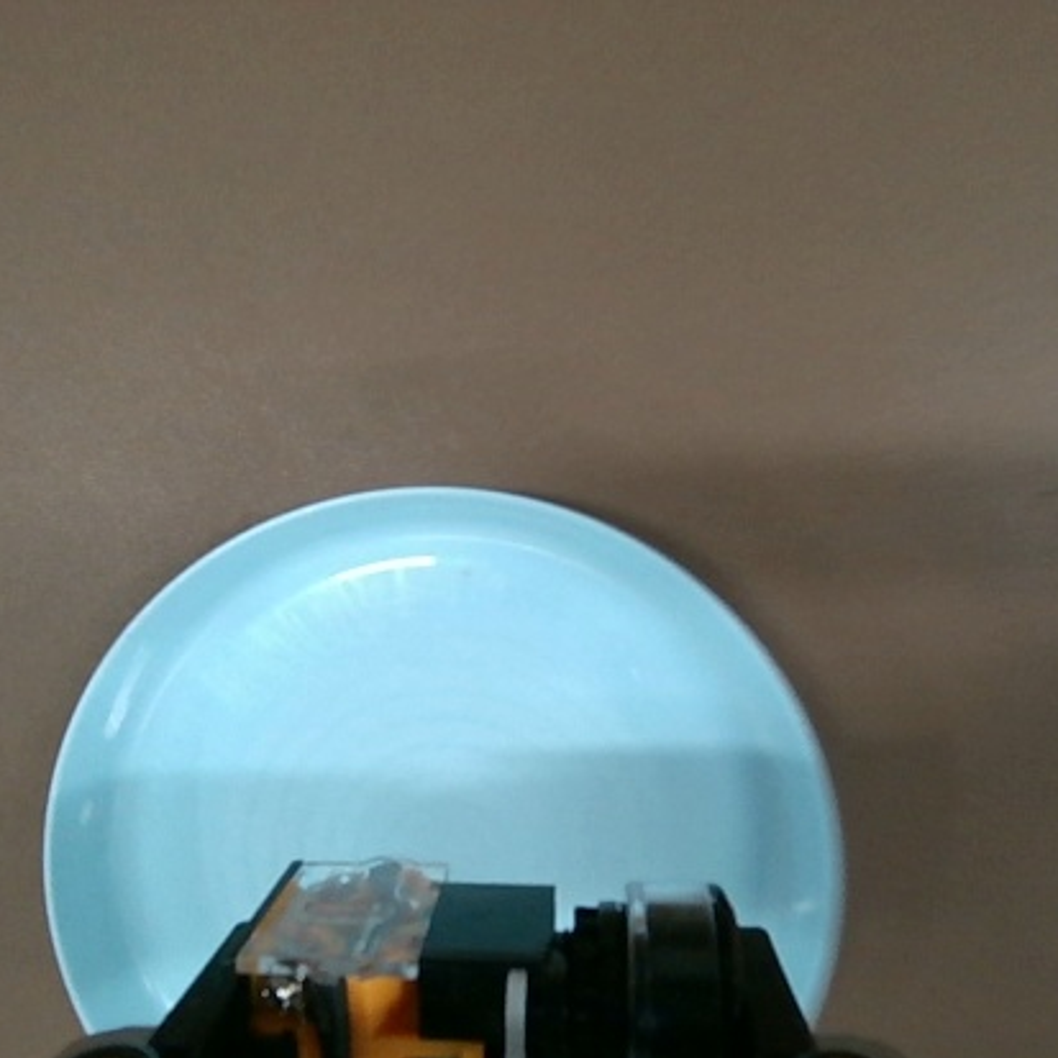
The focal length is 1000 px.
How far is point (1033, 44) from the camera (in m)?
0.22
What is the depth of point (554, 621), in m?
0.23
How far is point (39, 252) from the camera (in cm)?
23.0
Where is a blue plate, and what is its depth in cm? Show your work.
Position in the image: (470, 680)
Edges: (56, 764), (814, 745)
Size in pixels = sqrt((814 - 56)**2 + (764 - 745)**2) = 758 px
True size ~ 17.3 cm
Distance = focal length * true size / size in pixels = 1000 * 17.3 / 758 = 22.8 cm
